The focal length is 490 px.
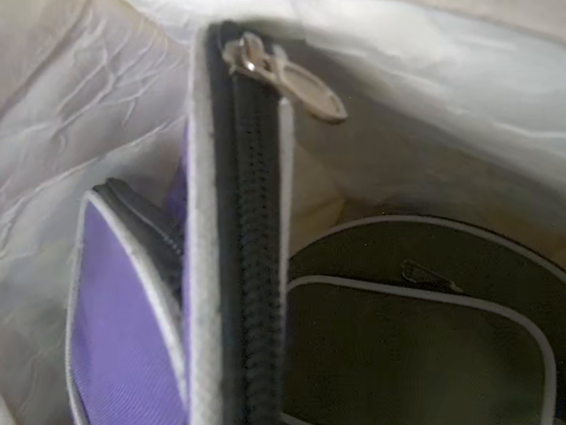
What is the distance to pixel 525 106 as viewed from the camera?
0.108m

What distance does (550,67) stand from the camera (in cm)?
9.3

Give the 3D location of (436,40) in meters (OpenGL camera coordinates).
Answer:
(0.027, 0.029, -0.092)

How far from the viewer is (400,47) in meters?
0.095

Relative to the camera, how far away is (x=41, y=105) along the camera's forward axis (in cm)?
14.0

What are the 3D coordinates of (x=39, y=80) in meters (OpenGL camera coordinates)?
(-0.070, 0.036, -0.133)

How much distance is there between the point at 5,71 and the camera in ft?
0.411

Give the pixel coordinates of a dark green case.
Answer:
(446, 370)

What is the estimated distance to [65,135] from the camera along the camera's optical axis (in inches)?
5.89

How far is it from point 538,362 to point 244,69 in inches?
6.26

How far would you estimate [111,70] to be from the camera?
139mm

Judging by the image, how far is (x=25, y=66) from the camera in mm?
127
